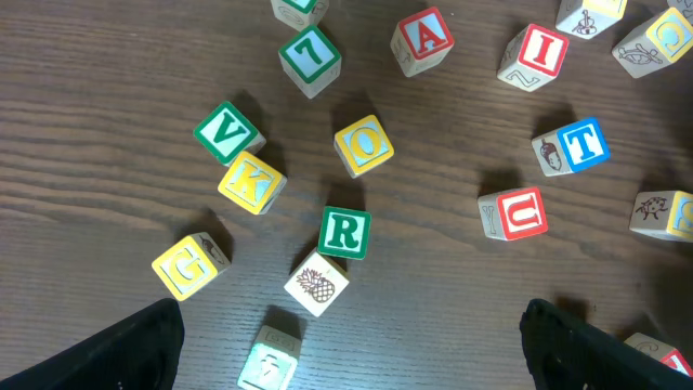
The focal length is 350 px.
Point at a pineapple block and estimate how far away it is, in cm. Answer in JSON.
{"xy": [318, 281], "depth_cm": 21.8}
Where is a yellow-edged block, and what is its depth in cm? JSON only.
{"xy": [251, 184], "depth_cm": 21.8}
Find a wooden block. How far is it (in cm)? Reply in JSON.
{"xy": [188, 265], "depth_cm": 21.4}
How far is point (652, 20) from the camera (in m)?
0.24
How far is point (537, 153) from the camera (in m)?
0.26
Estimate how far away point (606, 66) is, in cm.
26.8
